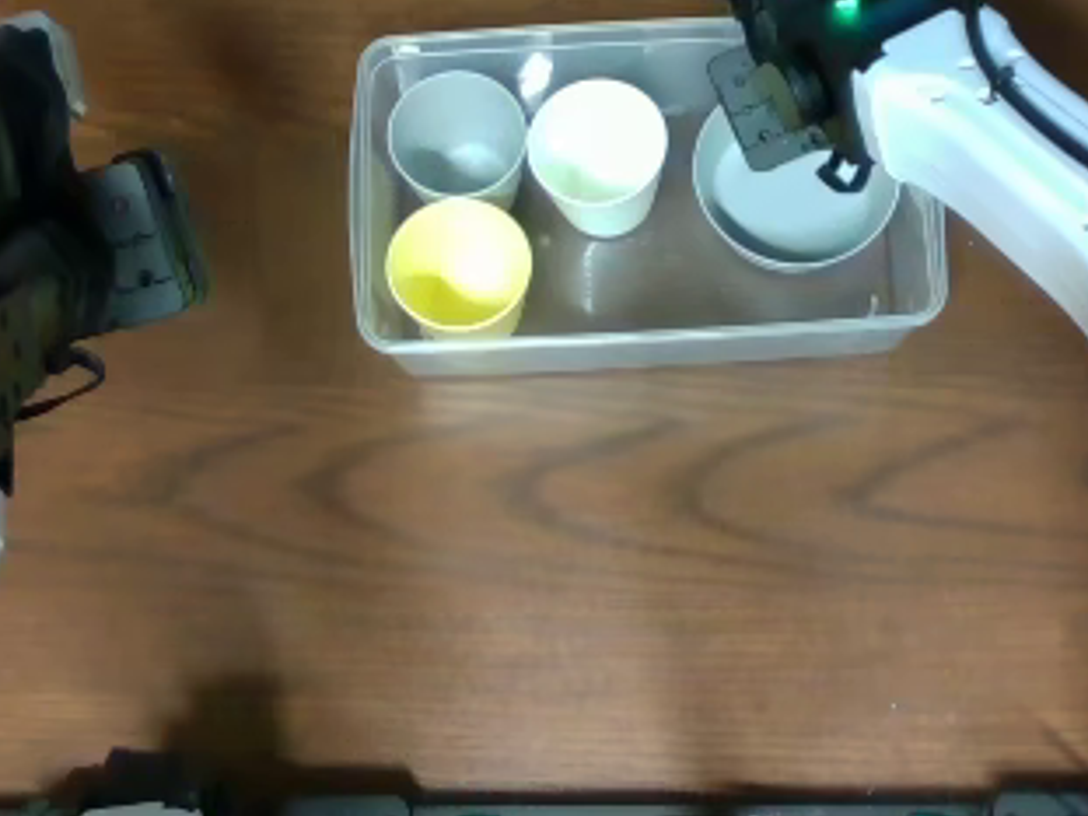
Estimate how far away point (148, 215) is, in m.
0.631
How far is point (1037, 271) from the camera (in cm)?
57.9
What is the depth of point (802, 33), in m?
0.660
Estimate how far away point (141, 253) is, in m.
0.634
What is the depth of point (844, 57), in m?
0.633
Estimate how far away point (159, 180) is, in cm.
65.6
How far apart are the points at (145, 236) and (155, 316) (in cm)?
3.3
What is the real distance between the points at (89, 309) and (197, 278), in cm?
5.3
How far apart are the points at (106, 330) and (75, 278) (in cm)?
5.2
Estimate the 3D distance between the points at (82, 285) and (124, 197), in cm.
4.5
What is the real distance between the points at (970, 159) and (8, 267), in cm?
34.4
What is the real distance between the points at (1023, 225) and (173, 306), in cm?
33.1
